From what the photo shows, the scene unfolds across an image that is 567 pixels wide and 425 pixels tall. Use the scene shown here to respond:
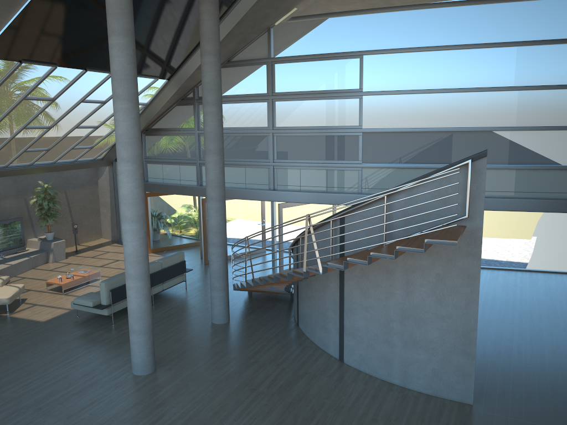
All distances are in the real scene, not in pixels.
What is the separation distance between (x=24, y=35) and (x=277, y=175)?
6875 mm

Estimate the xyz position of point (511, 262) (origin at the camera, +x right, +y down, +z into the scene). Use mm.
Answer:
(6558, 1442, 14134)

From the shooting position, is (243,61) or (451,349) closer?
(451,349)

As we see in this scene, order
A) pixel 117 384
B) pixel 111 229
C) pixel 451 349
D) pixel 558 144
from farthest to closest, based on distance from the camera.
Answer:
pixel 111 229 → pixel 558 144 → pixel 117 384 → pixel 451 349

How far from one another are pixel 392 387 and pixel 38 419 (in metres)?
5.14

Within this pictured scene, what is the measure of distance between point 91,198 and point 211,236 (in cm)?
952

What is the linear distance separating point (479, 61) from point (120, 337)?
9.77 metres

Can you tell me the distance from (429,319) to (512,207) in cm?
545

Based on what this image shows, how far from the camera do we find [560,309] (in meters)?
10.6

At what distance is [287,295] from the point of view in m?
11.7

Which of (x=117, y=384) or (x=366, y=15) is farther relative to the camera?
(x=366, y=15)

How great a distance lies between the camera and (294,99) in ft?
42.1

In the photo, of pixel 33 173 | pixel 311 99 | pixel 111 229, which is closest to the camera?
pixel 311 99

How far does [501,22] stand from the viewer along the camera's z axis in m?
11.0

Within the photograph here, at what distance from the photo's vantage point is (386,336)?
24.9 feet

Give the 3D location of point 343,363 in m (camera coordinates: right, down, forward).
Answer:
(1.02, 2.56, 8.34)

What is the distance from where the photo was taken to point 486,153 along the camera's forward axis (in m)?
6.38

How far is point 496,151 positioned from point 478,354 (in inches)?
200

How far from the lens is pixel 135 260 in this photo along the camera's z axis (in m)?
7.69

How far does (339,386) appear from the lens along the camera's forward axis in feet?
24.9

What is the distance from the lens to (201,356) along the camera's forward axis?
8669 mm

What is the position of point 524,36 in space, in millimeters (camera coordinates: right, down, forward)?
(5346, -3919, 10911)
